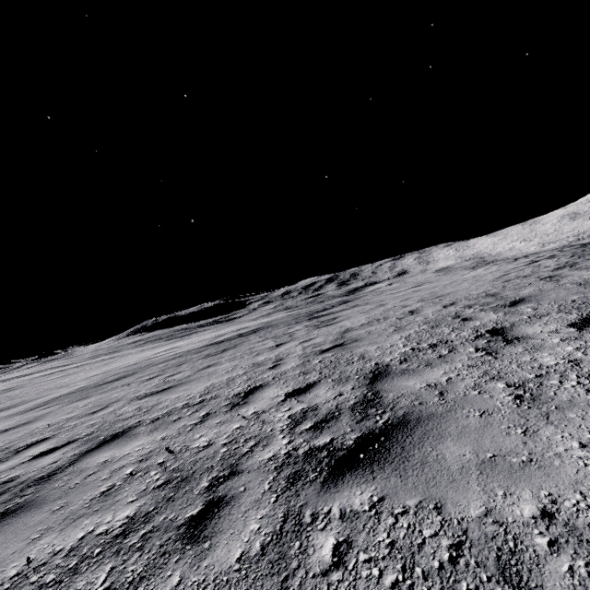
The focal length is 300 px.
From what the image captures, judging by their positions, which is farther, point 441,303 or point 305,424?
point 441,303

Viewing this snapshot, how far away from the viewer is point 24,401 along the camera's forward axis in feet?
41.0

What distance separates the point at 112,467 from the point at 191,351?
1163 centimetres

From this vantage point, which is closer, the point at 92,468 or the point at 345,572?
the point at 345,572

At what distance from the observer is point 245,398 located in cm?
473

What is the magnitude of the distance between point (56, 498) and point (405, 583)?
356cm

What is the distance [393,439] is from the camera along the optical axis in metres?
2.59

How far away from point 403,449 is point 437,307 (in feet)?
22.3

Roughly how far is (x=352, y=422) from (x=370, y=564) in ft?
4.95

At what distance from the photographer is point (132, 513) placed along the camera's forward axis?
99.1 inches

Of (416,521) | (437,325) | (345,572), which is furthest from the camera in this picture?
(437,325)

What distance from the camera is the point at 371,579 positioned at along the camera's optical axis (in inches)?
59.2

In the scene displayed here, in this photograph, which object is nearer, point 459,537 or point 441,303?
point 459,537

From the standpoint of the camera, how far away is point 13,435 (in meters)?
6.44

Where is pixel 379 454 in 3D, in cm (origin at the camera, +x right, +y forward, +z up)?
(70, 245, -132)

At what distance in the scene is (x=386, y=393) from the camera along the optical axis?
3562 millimetres

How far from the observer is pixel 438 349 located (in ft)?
15.2

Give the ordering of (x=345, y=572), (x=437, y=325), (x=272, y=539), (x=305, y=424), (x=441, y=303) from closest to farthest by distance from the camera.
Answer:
(x=345, y=572)
(x=272, y=539)
(x=305, y=424)
(x=437, y=325)
(x=441, y=303)

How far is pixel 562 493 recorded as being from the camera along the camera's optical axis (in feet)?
5.54

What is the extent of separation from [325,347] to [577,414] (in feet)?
16.1

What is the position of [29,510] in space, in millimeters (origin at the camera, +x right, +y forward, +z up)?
(-2726, 3023, -2206)

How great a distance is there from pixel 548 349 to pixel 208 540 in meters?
4.12

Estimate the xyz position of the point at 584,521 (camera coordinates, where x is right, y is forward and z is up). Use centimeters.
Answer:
(148, 151, -116)
